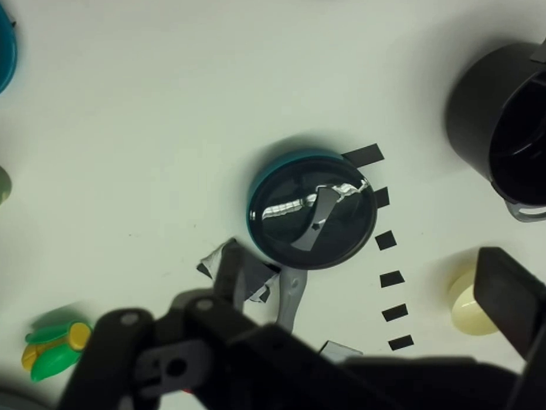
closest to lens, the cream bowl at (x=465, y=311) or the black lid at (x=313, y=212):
The black lid
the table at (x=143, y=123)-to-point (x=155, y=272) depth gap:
7.1 centimeters
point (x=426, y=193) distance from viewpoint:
42.0 centimeters
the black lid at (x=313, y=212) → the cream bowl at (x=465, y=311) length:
24.4 centimeters
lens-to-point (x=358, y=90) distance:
36.1 centimeters
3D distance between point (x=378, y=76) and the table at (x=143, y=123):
19.8 centimeters
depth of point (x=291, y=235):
37.2 centimeters
